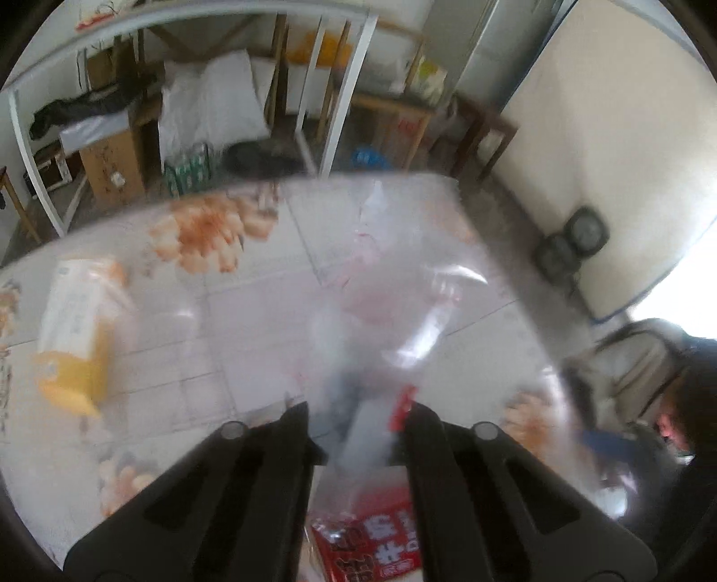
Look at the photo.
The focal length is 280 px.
Estimate depth: the spot at <250, 235>.
A. 12 centimetres
B. 25 centimetres
C. 6 centimetres
Answer:
B
Would the desk at <251, 314> be farther from the viewpoint than the spot at <549, 165>?
A. No
B. Yes
Answer:
A
Now determine: the spot at <170, 388> or the spot at <553, 133>, which is farther from the camera?
A. the spot at <553, 133>
B. the spot at <170, 388>
Answer:
A
Estimate how far from the lens the spot at <482, 223> is.
A. 127 centimetres
B. 43 centimetres
C. 74 centimetres
Answer:
A
How far does the spot at <528, 412> lie from the point of view of this shot?
A. 22 centimetres
B. 13 centimetres
Answer:
A
Compute the norm of the vector from the desk at <251, 314> to the spot at <482, 223>.
A. 21 centimetres
B. 39 centimetres
C. 133 centimetres
D. 72 centimetres
Answer:
C
What's the depth to the spot at <522, 167>?
A. 145 centimetres
B. 294 centimetres
C. 72 centimetres
Answer:
A
